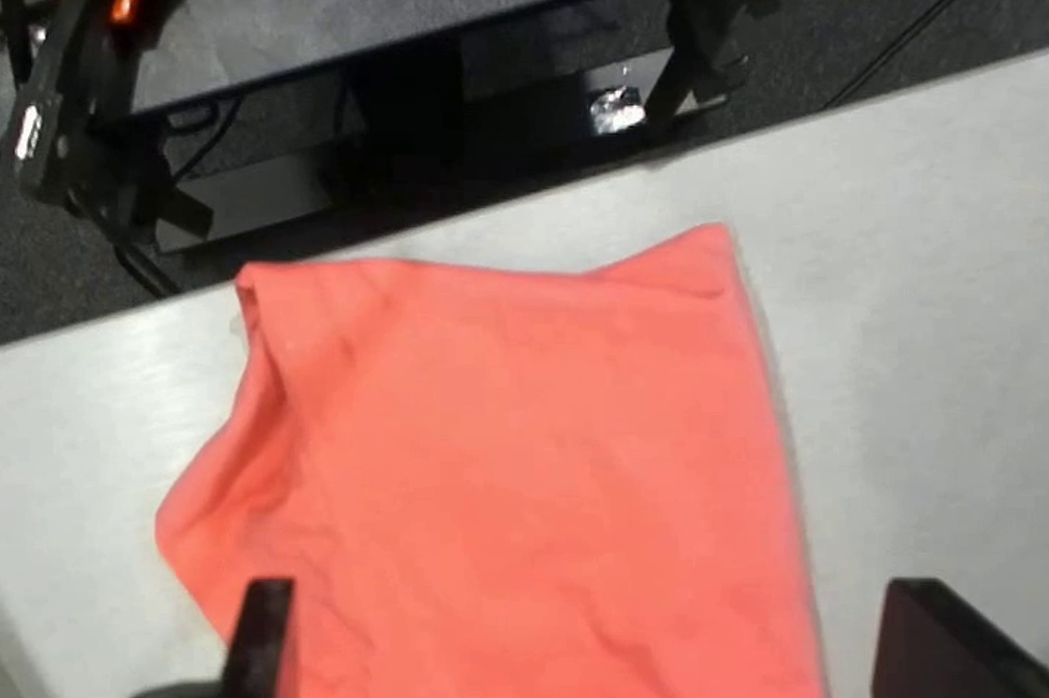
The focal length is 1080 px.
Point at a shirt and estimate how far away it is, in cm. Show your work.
Location: (517, 474)
Opposite edges: (185, 589), (802, 535)
Span in the image = √((802 − 185)² + (589 − 535)²) = 619 px
Real span ≈ 25.7 cm
Depth = focal length × real span / span in the image = 1080 × 25.7 / 619 = 44.8 cm
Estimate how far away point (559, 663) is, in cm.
43.7
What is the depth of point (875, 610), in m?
0.45
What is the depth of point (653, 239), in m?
0.45
